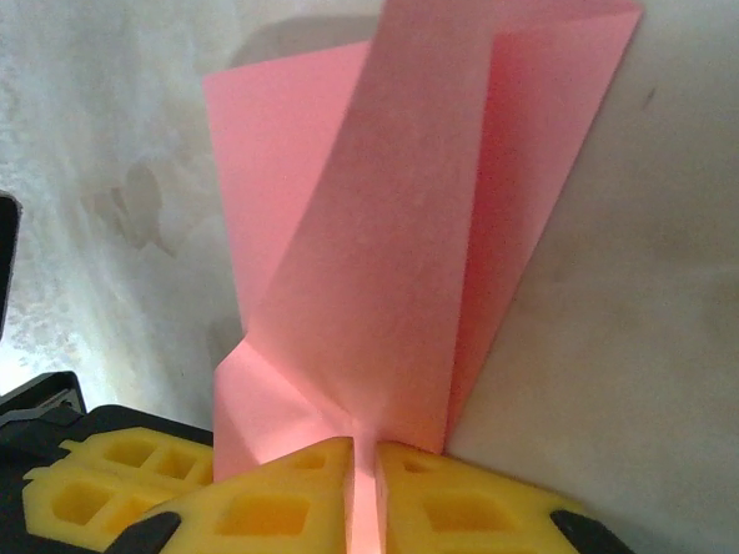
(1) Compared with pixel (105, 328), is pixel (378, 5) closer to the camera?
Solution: yes
